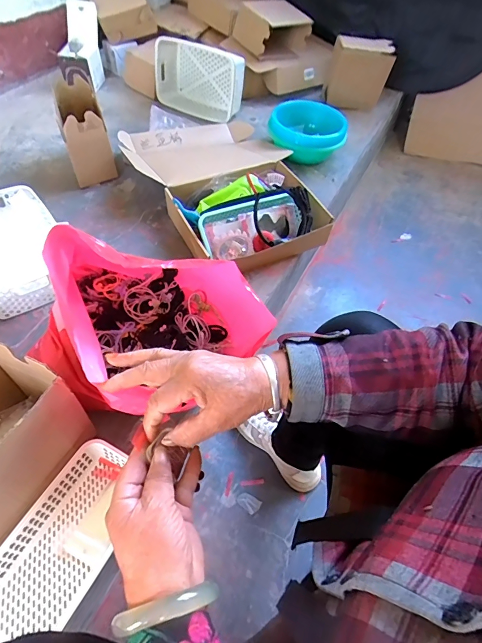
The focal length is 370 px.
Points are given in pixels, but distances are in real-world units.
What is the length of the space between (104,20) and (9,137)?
618 mm

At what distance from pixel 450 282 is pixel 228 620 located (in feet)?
3.502

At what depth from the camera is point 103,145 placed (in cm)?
97.6

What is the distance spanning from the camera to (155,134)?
1.163m

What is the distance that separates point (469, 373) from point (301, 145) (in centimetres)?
93.8

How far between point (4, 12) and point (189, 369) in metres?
1.622

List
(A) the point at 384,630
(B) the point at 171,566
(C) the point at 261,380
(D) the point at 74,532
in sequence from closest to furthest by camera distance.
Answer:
(A) the point at 384,630
(B) the point at 171,566
(C) the point at 261,380
(D) the point at 74,532

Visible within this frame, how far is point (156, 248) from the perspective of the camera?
3.020 feet

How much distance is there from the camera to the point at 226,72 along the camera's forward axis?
1277 millimetres

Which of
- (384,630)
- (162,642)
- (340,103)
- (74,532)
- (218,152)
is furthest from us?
(340,103)

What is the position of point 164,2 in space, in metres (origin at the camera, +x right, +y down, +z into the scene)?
(-0.327, -1.369, 1.605)

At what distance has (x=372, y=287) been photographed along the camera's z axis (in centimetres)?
113.9

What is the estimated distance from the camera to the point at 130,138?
1130 mm

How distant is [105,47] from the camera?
1451mm

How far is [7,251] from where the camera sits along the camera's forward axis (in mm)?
744

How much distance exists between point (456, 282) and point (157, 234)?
3.022ft

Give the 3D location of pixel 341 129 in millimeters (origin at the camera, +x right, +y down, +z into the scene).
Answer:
(311, -591, 1149)

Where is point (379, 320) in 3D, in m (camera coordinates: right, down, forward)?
(0.175, -0.002, 0.472)

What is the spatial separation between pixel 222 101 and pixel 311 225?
74.4 centimetres

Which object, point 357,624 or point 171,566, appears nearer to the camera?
point 357,624

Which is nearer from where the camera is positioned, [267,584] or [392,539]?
[392,539]

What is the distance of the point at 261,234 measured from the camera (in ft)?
2.845

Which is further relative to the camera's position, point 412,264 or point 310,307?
point 412,264
